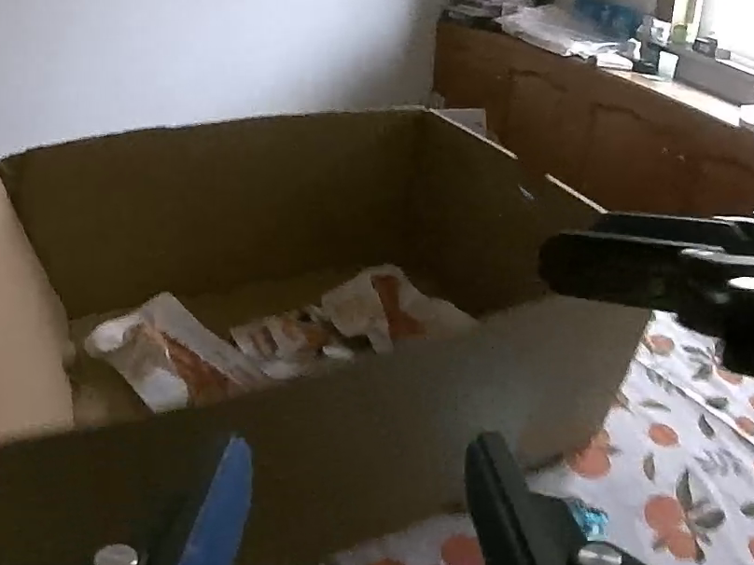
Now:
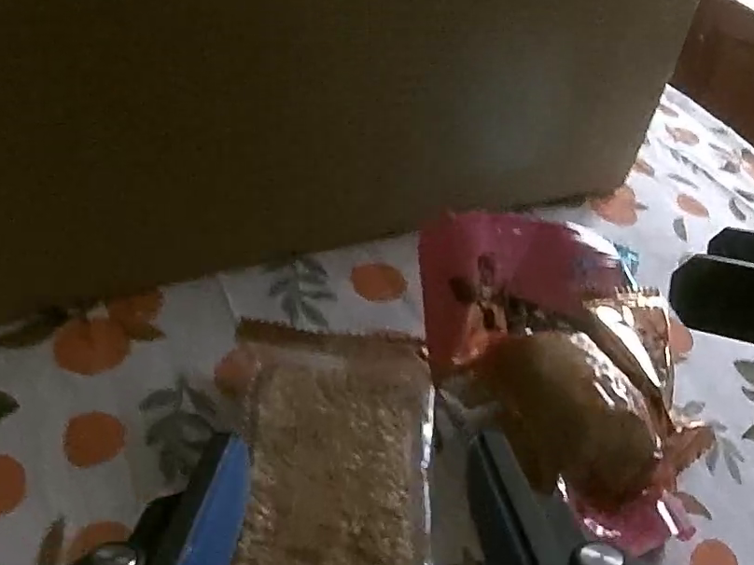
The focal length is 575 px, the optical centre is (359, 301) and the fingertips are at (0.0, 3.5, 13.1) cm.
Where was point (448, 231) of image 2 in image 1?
out of view
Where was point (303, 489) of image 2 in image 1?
out of view
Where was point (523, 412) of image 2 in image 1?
out of view
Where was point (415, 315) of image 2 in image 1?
out of view
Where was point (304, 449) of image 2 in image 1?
out of view
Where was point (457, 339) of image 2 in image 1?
out of view
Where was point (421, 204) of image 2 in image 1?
[421, 495]
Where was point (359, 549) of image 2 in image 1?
out of view
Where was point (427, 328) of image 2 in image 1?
out of view
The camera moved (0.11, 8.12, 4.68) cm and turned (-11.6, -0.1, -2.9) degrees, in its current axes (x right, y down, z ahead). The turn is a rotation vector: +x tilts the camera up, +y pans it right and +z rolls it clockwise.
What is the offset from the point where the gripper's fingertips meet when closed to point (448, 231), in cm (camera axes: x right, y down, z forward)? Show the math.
Match in image 1: out of view, so can't triangulate
Estimated depth ≈ 15.7 cm
Right of the camera = (x − centre x) × depth / focal length = (448 − 359) × 15.7 / 575 = 2.4 cm
Down from the camera = (y − centre y) × depth / focal length = (231 − 301) × 15.7 / 575 = -1.9 cm
From the fingertips = (right, down, depth) − fingertips = (2.4, -1.9, 15.7) − (0.0, 3.5, 13.1) = (2.4, -5.4, 2.6) cm
Between the fingers? no
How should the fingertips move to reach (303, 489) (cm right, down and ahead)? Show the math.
Match in image 1: out of view, so can't triangulate
Estimated depth ≈ 13.1 cm
Right of the camera ≈ -1.3 cm
Down from the camera ≈ 4.5 cm
From the fingertips = (right, down, depth) − fingertips = (-1.3, 4.5, 13.1) − (0.0, 3.5, 13.1) = (-1.3, 1.0, 0.0) cm
Between the fingers? yes
